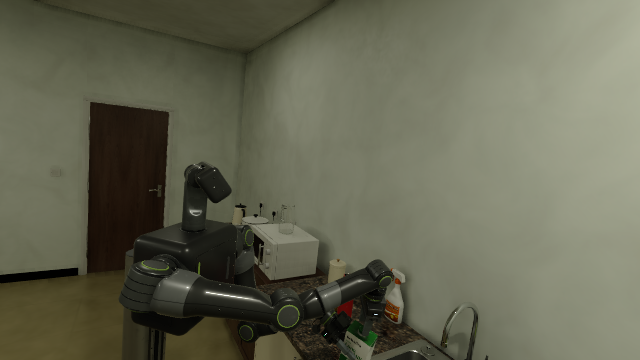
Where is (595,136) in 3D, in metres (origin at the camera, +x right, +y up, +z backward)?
(0.894, 0.141, -1.002)

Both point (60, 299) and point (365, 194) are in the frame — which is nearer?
point (365, 194)

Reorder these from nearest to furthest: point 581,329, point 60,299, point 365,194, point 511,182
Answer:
point 581,329 < point 511,182 < point 365,194 < point 60,299

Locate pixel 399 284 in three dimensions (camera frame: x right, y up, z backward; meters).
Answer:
(0.423, -0.556, -1.643)

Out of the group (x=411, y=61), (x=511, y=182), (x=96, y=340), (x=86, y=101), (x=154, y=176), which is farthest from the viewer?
(x=154, y=176)

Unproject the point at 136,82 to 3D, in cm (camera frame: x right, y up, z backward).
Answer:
(-212.9, 113.1, -358.2)

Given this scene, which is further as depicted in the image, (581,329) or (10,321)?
(10,321)

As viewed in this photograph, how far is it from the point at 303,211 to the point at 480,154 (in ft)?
5.335

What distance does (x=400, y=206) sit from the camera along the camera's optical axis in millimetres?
1715

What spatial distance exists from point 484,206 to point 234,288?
3.495 ft

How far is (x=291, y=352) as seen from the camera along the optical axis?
4.984 feet

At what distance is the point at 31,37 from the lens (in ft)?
10.093

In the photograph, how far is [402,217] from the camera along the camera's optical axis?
1.700 metres

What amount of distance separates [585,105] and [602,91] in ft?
0.185

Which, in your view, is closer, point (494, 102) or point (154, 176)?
point (494, 102)

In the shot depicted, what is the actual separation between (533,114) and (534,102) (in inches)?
1.76

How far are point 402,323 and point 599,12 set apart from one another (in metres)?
1.536

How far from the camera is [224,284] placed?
31.22 inches

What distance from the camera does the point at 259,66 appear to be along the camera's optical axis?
12.228 feet

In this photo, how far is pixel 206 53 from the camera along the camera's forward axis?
12.834 feet

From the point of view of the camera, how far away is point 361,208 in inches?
78.88

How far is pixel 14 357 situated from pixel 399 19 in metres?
3.562

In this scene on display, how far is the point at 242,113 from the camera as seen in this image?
4.252m
